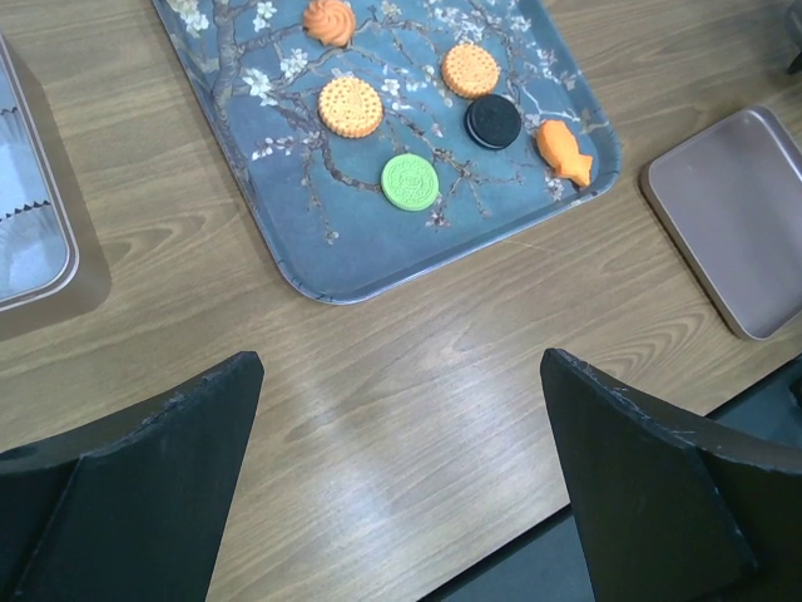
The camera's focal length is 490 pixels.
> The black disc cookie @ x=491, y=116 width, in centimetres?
approx. 4.5 cm
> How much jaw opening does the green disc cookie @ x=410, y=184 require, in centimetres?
approx. 4.4 cm
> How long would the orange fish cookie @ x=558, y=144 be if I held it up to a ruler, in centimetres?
approx. 6.4 cm
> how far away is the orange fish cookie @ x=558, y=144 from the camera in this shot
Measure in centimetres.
approx. 40.3 cm
